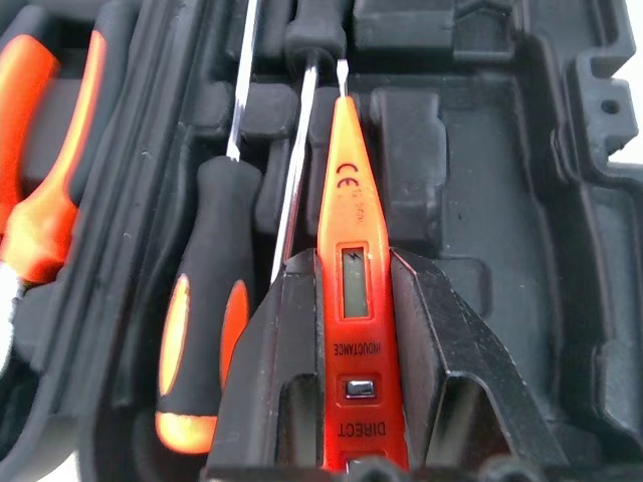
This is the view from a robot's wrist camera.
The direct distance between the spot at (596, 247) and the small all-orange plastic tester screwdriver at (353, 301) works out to 69 mm.
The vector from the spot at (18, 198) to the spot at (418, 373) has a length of 129 mm.
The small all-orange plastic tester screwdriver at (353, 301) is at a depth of 85 mm.
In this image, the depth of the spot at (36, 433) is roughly 94 mm.
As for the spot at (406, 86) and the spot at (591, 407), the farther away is the spot at (406, 86).
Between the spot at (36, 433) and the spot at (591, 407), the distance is 133 mm.
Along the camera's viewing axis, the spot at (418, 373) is 67 mm out.
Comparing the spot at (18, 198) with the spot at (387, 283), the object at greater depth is the spot at (18, 198).
